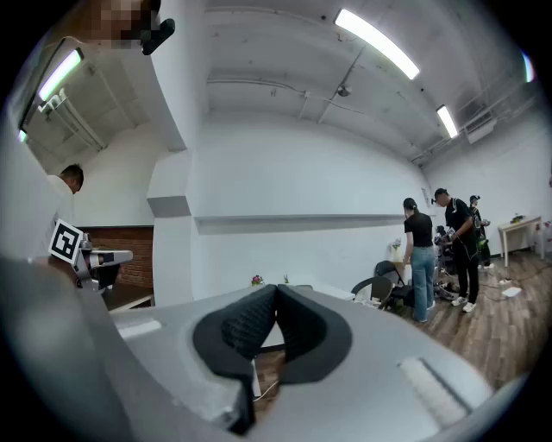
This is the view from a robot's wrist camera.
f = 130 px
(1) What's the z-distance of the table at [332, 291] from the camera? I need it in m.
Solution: The camera is 0.959 m from the table at [332, 291].
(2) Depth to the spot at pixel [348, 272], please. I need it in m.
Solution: Maybe 1.502 m.
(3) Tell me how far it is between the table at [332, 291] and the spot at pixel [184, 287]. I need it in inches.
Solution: Roughly 50.2 in.
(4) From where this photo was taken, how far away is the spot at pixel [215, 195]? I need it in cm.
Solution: 121.0 cm, roughly.
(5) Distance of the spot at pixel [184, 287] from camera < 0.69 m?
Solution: no
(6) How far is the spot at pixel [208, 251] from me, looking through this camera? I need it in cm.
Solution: 122.2 cm from the camera.
